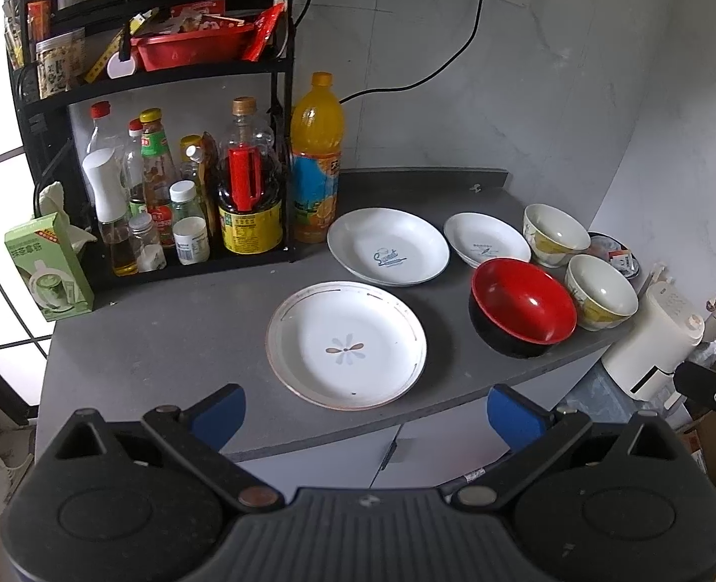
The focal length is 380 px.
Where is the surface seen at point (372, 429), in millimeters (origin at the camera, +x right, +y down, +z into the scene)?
(17, 171, 438)

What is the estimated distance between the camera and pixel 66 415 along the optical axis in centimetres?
35.3

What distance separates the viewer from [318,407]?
42.8 cm

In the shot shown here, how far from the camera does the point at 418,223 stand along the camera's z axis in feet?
2.207

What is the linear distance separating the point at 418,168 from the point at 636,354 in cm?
70.9

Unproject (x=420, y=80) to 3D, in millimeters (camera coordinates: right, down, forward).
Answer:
(124, -429, 661)

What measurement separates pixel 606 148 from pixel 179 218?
1231mm

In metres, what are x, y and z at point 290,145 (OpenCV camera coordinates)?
(-0.096, -0.205, 0.491)

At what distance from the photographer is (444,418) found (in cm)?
52.0

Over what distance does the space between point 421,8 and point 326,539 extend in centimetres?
77.0

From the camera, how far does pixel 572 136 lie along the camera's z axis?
34.75 inches

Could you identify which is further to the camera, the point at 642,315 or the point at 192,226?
the point at 642,315

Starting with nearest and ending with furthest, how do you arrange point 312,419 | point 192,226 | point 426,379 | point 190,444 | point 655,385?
1. point 190,444
2. point 312,419
3. point 426,379
4. point 192,226
5. point 655,385

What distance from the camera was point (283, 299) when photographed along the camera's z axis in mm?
546

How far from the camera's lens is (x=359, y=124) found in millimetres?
700

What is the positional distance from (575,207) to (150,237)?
1.263 meters

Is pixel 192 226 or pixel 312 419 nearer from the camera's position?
pixel 312 419

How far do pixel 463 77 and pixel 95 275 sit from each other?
2.652 feet

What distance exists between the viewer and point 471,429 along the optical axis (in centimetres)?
62.0

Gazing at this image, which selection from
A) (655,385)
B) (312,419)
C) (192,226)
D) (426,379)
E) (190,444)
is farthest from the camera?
(655,385)

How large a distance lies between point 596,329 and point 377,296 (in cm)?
40.5

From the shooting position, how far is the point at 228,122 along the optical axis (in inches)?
23.61
